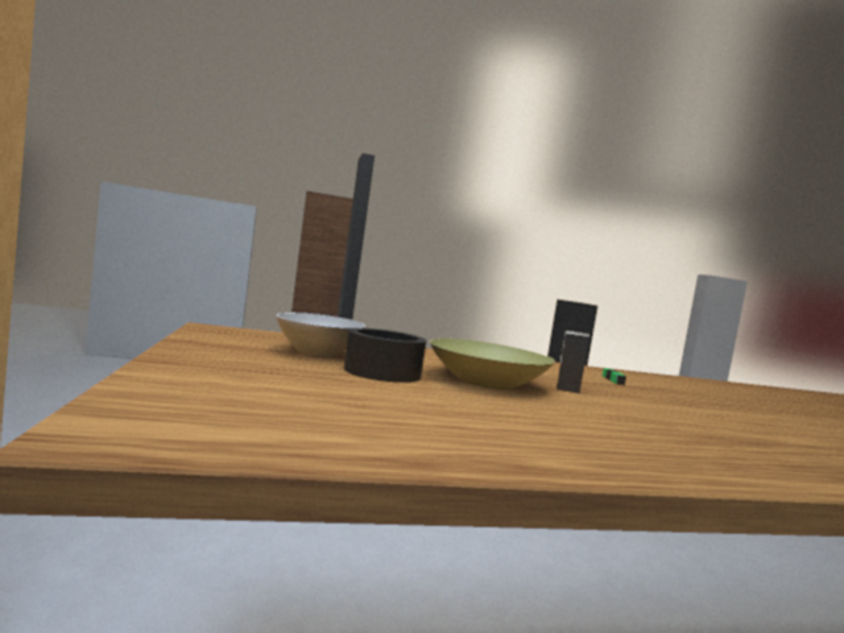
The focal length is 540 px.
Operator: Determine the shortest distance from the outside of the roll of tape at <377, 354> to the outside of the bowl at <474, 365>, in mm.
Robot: 10
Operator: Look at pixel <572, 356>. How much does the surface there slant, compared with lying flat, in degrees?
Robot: 90
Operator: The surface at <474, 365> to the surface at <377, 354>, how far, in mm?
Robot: 113
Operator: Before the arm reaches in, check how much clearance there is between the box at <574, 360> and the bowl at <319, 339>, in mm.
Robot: 264
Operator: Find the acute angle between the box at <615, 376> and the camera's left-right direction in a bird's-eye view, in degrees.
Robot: 88
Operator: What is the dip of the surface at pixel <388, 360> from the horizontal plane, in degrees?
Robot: 90
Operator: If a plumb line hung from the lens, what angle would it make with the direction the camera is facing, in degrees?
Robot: 85
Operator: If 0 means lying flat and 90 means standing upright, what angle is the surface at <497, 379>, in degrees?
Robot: 39
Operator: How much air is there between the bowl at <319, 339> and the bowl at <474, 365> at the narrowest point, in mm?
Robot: 89
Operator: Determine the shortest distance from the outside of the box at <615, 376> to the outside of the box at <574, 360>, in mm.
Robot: 131
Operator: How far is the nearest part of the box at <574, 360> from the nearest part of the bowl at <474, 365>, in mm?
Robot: 18
